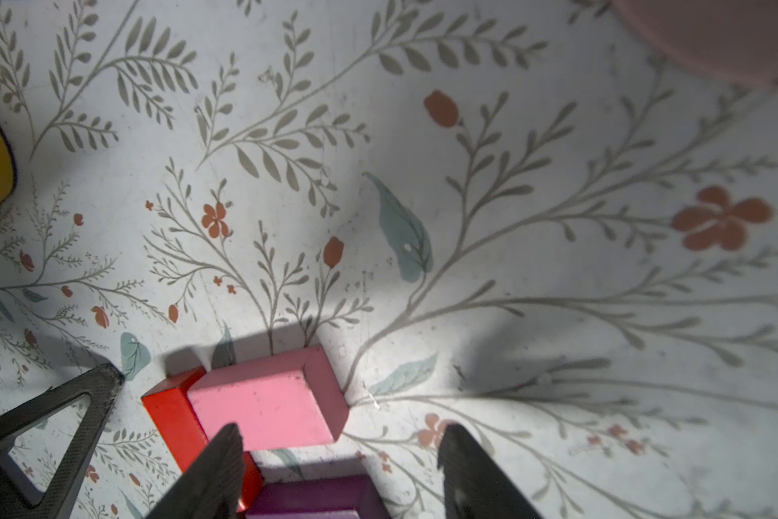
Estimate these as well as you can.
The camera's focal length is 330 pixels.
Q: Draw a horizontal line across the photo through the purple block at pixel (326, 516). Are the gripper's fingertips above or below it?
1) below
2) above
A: 2
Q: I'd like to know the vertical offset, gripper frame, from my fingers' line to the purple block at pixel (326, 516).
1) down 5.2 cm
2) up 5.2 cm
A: 1
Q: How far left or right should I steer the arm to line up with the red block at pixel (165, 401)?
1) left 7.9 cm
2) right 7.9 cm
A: 1
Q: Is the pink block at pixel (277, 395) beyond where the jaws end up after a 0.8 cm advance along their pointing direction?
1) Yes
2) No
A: 1
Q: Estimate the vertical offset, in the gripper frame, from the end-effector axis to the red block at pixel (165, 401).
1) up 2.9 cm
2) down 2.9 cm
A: 2
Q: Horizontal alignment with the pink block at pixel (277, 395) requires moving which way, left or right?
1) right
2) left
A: 2
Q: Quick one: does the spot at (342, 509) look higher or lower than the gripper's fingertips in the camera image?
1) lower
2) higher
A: 1
